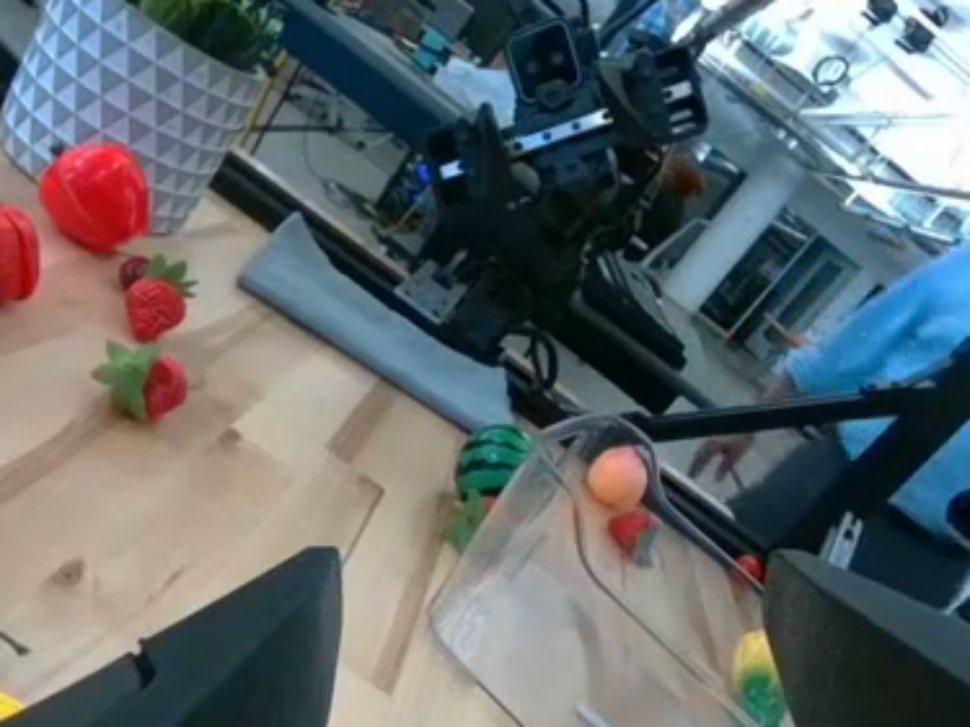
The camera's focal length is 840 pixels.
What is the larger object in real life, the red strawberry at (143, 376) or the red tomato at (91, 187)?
the red tomato
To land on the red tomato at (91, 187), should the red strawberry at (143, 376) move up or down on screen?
up
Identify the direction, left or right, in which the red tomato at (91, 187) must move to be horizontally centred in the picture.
right
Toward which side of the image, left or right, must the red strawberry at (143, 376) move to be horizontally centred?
right
